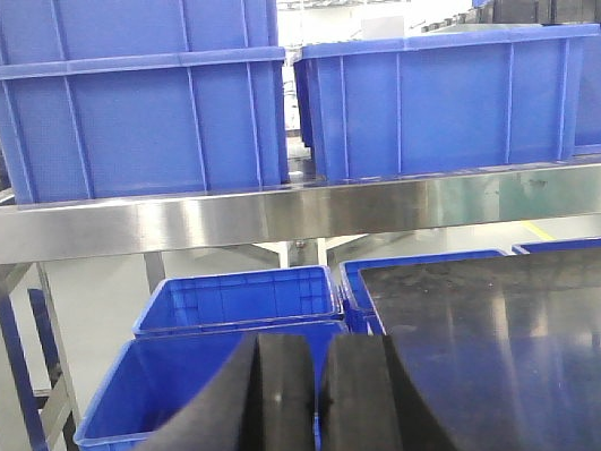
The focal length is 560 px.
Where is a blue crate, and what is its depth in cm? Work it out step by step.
Pixel: (398, 108)
Edges: (310, 114), (577, 91)
Size in pixels = sqrt((577 - 310)**2 + (114 - 91)**2) = 268 px
Real size ~ 32.3 cm
Depth = focal length * real size / size in pixels = 560 * 32.3 / 268 = 67.5 cm
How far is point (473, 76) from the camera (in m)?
0.67
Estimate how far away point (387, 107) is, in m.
0.67
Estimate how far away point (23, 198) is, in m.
0.66
